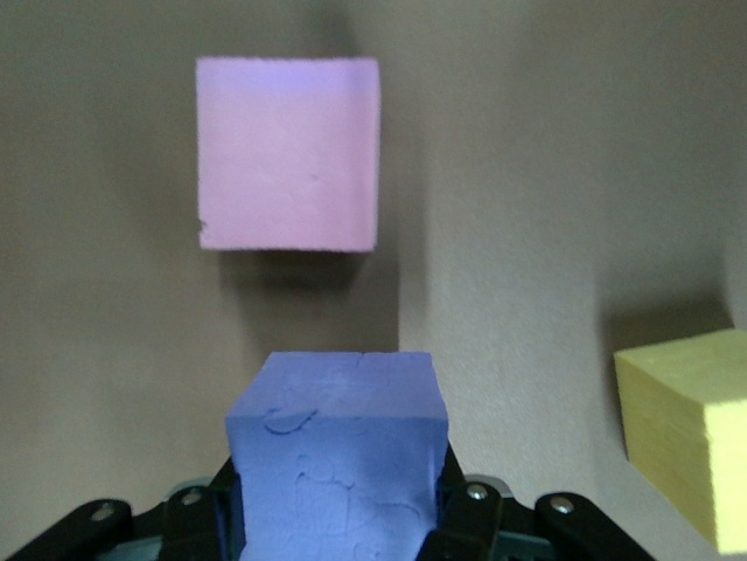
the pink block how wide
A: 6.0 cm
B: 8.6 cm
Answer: A: 6.0 cm
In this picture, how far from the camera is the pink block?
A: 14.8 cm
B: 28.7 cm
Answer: A: 14.8 cm
